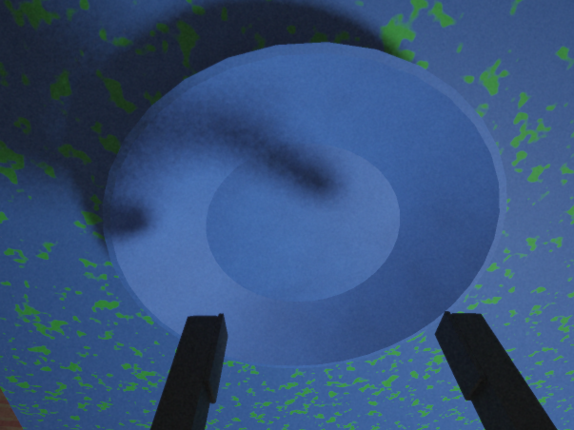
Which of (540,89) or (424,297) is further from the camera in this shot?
(424,297)

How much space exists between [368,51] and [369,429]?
348mm

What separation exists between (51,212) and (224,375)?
0.171m

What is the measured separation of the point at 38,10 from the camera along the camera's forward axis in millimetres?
106

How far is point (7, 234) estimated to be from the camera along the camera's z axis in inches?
6.20

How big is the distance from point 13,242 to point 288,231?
0.149 m

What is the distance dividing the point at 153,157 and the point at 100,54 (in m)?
0.044

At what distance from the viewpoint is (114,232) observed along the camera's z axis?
5.09 inches

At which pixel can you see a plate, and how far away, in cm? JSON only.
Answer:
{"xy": [306, 204], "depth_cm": 14.7}

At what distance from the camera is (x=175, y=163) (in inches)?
4.81

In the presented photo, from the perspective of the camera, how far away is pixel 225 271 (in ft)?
0.560

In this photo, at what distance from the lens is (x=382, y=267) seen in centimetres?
17.2

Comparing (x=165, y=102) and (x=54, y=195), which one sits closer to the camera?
(x=165, y=102)

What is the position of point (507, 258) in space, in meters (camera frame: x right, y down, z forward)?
(0.134, 0.026, 0.177)

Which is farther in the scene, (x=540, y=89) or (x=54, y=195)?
(x=54, y=195)

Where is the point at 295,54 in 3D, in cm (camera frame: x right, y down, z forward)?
(0.3, -5.1, 9.3)

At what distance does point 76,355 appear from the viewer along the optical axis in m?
0.217

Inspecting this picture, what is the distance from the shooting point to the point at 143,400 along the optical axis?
254 mm
